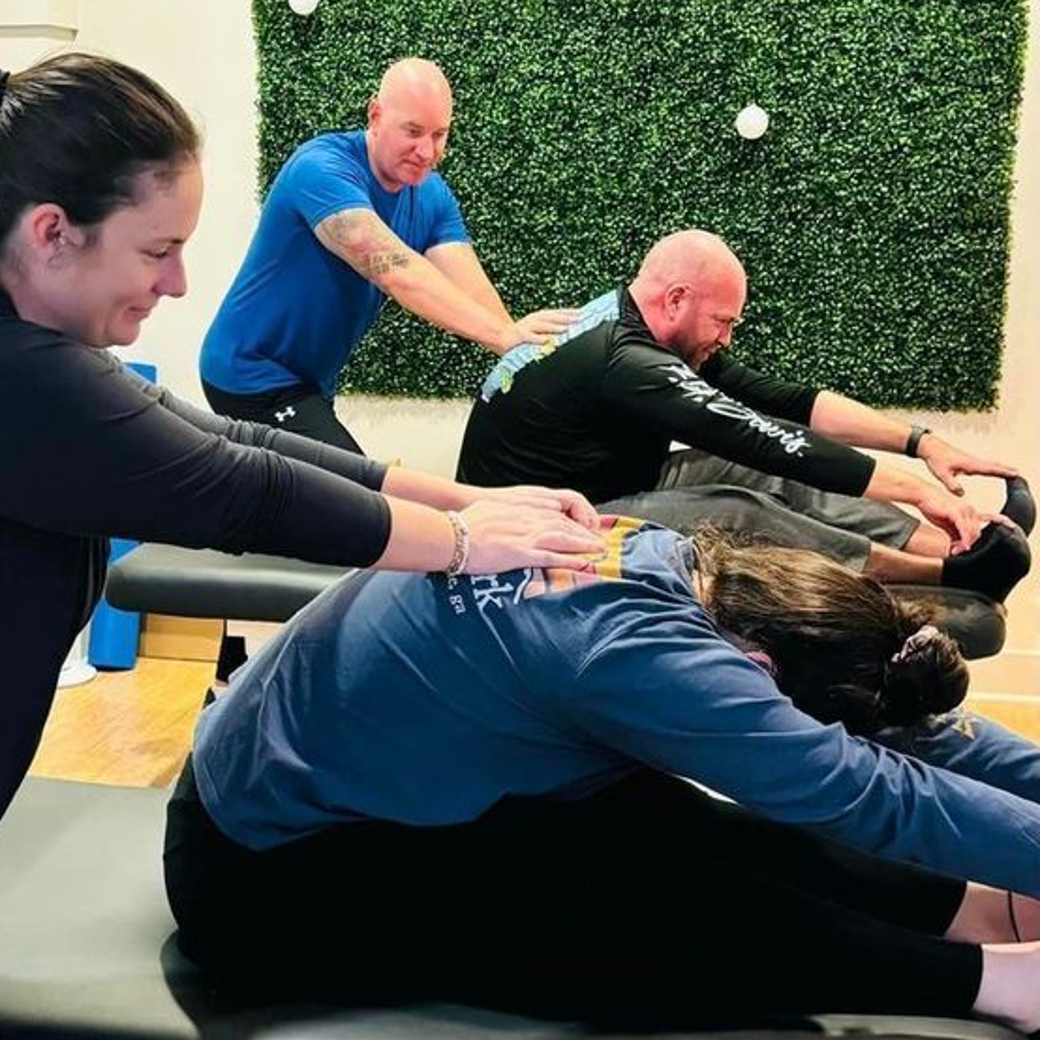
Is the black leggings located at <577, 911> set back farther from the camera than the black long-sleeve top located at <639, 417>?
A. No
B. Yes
A
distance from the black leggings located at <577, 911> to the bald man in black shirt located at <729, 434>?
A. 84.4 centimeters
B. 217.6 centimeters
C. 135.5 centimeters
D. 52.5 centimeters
C
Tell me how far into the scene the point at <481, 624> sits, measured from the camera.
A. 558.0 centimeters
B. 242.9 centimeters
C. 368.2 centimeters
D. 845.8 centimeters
B
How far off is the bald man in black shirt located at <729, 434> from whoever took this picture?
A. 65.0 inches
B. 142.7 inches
B
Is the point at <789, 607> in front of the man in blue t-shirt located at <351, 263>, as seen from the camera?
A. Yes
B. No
A
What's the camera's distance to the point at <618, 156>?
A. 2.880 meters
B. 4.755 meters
B
